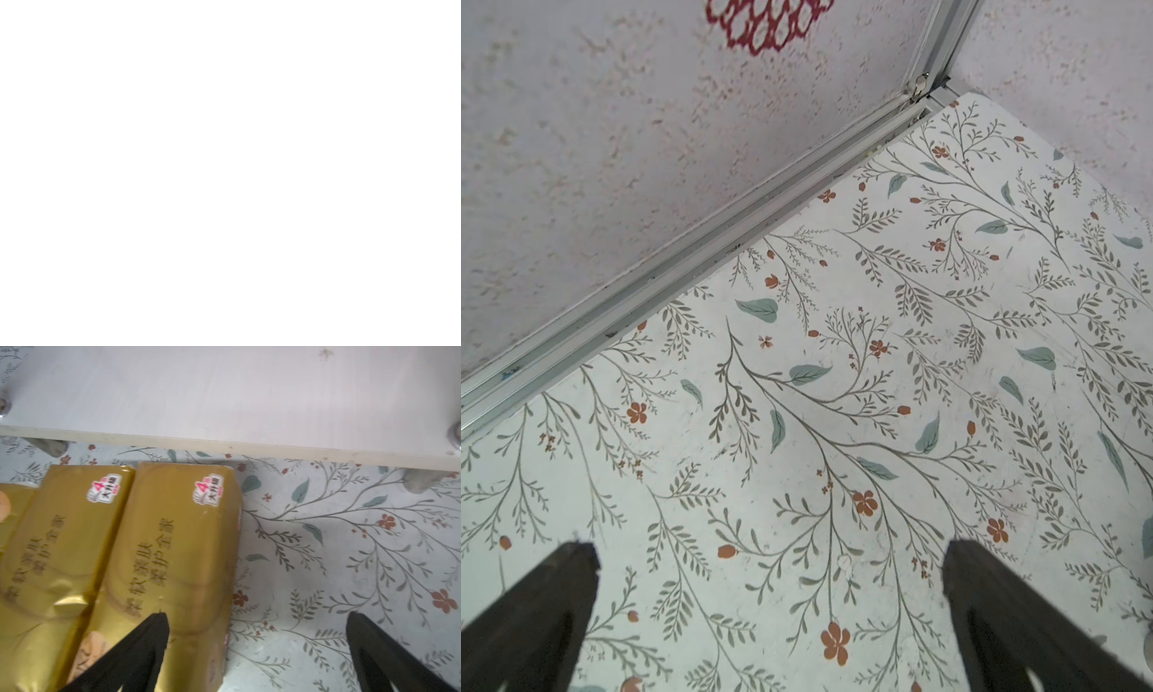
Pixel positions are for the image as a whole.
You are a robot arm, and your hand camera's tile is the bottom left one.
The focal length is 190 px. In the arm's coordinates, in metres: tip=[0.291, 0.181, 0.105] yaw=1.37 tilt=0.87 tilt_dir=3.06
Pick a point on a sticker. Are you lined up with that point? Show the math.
Sticker: pixel (209, 489)
Where the gripper would land if it went straight down: (271, 616)
Error right in the image ≈ -0.039 m
Error up in the image ≈ 0.083 m
Image right, in the arm's axes = (cos(yaw), sin(yaw)) = (cos(1.37), sin(1.37)) = (0.199, 0.980)
Image up, in the arm's axes = (-sin(yaw), cos(yaw)) = (-0.980, 0.199)
Move = error right × image right + error up × image up = -0.039 × (0.199, 0.980) + 0.083 × (-0.980, 0.199) = (-0.089, -0.022) m
Target = tip + move = (0.291, 0.181) + (-0.089, -0.022) = (0.202, 0.159) m
Distance to move = √((-0.089)² + (-0.022)²) = 0.092 m
Lined up (within 0.02 m)? 0.092 ≥ 0.02, so no
